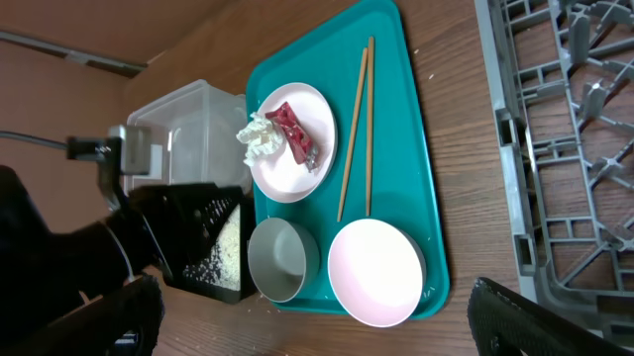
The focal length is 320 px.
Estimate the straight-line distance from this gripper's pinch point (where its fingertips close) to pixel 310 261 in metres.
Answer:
0.355

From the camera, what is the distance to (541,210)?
292 millimetres

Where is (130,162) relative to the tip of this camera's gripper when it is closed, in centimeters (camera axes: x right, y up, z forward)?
(-15.8, 4.7, 18.0)

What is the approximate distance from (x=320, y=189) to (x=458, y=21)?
274mm

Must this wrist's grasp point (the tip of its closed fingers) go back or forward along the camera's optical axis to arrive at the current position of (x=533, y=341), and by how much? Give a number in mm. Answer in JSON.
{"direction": "back", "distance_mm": 26}

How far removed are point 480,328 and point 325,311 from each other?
382mm

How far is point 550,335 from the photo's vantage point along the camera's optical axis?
0.063 metres

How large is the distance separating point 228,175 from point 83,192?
666 mm

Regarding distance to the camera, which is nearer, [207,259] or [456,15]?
[456,15]

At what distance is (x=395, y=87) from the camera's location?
40.7cm

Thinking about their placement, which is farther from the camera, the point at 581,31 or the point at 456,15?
the point at 456,15

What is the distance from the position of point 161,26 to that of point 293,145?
0.524 m

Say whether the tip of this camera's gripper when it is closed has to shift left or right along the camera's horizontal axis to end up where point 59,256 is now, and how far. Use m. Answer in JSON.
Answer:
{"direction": "left", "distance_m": 0.186}

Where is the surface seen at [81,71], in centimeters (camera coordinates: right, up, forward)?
(-70.6, 31.9, 96.6)

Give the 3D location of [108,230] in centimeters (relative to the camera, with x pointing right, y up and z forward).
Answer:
(-16.9, -4.5, 26.1)

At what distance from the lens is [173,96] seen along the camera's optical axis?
1.887 feet

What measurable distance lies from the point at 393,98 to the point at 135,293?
38.0 centimetres

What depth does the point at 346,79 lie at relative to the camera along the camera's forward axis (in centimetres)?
45.7

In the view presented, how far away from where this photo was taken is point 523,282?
227mm

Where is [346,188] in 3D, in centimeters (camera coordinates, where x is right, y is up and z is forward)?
(4.4, -1.6, 44.3)

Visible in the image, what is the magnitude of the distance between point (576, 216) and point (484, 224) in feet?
0.251

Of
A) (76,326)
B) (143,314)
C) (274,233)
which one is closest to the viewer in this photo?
(76,326)

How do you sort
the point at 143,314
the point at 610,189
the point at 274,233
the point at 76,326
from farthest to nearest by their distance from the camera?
the point at 274,233 → the point at 610,189 → the point at 143,314 → the point at 76,326

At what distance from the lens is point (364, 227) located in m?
0.381

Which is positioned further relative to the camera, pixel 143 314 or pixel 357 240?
pixel 357 240

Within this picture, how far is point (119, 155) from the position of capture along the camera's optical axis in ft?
0.880

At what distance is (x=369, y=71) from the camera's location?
1.401ft
